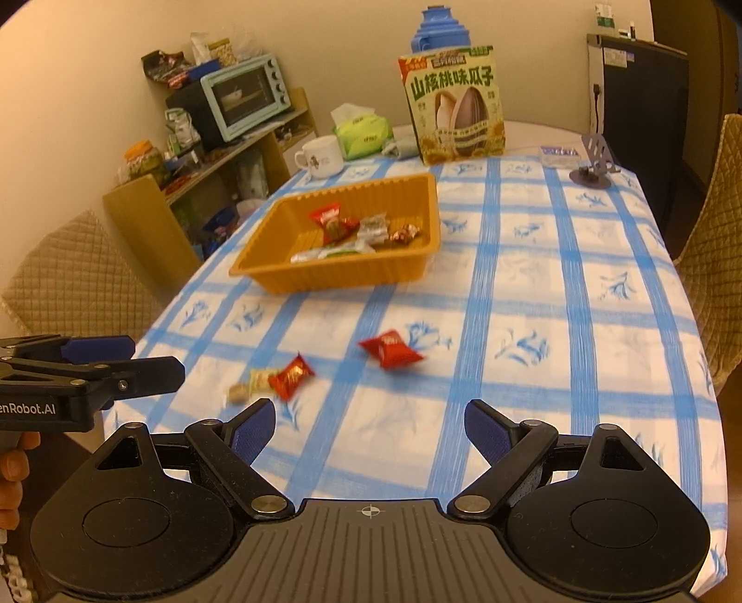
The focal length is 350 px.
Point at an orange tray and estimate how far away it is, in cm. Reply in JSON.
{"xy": [343, 283], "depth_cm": 44.9}
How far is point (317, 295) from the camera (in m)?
0.462
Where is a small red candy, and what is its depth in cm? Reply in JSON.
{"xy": [291, 376], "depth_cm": 35.5}
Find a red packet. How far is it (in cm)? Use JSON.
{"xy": [391, 349], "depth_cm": 33.2}
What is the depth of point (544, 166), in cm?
59.4
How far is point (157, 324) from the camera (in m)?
0.520
